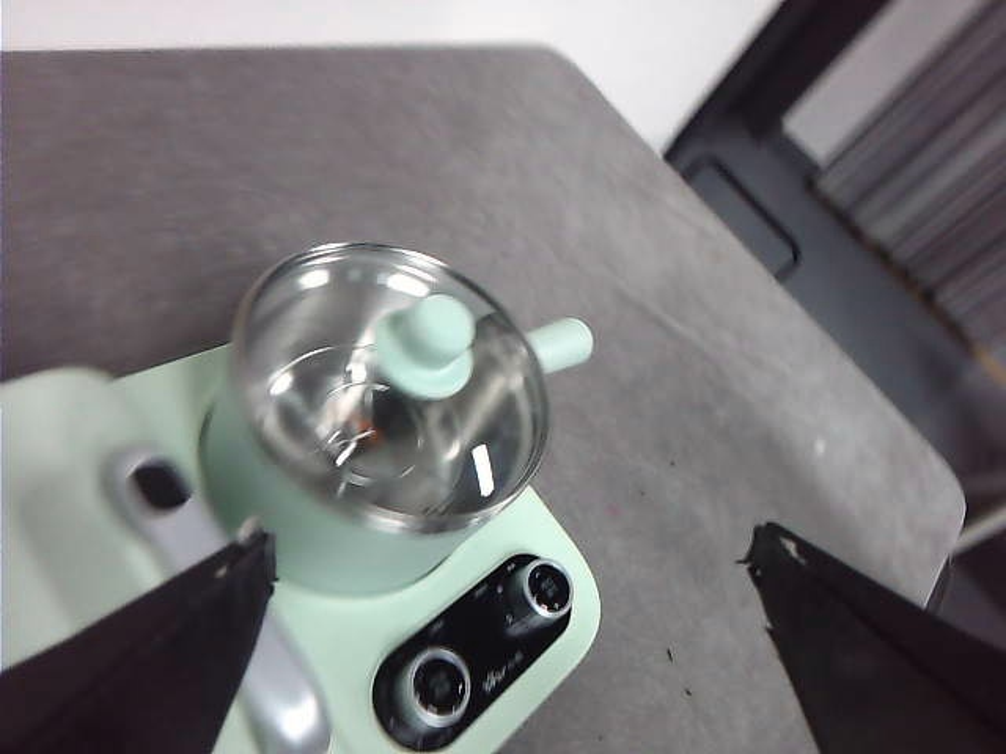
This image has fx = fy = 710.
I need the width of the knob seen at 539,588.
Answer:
about 1.4 inches
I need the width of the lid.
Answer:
about 6.0 inches
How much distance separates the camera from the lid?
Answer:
about 12.7 inches
